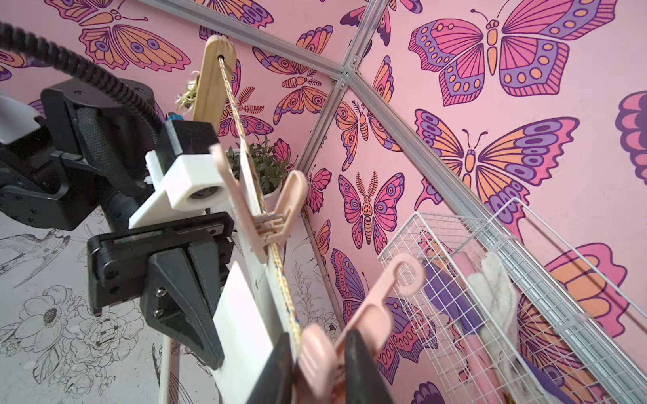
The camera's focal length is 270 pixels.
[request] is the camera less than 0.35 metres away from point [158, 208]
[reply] Yes.
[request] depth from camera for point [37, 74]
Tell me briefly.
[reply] Point [37, 74] appears at a camera distance of 0.519 metres.
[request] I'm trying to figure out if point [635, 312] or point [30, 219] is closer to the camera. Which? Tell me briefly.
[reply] Weighing point [635, 312] against point [30, 219] for camera distance, the nearer is point [30, 219].
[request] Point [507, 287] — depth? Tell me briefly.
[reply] From the lens, point [507, 287] is about 0.288 metres away.
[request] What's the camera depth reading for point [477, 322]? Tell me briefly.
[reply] Seen from the camera, point [477, 322] lies at a depth of 0.297 metres.
